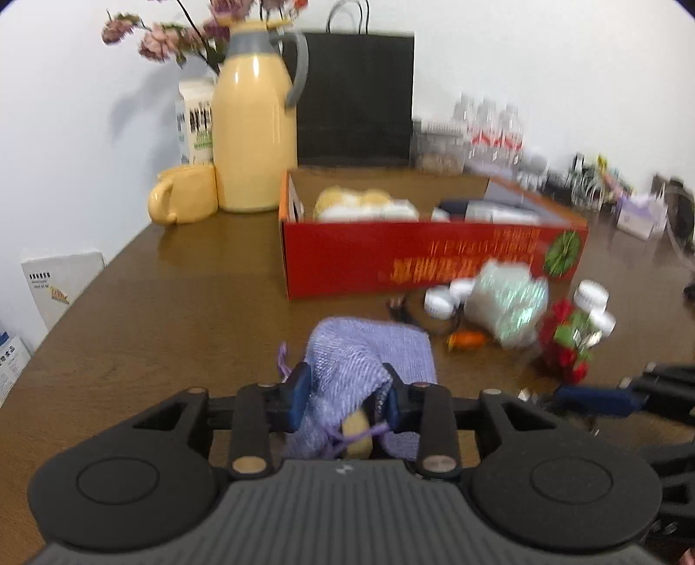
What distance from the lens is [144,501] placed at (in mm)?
41

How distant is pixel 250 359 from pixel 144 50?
0.52 m

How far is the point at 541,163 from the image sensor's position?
66.5cm

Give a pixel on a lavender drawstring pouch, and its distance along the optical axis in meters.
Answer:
(365, 357), 0.136 meters

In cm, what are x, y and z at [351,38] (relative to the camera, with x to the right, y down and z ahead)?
(1.0, -47.5, 47.6)

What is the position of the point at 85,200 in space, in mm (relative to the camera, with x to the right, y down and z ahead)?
(-713, -246, 651)

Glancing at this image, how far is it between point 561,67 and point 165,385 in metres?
1.06

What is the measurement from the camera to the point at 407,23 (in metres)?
0.54

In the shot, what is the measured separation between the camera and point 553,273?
0.998 feet

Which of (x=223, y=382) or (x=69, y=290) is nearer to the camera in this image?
(x=223, y=382)

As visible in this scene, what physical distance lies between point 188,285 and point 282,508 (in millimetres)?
290

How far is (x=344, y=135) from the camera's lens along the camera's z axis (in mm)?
573

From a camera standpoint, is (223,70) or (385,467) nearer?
(385,467)

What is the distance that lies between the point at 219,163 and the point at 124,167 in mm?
415

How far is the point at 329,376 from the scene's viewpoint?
5.21 inches

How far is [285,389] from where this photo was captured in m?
0.10

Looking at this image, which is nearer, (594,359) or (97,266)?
(594,359)

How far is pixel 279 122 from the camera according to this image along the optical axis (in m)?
0.43
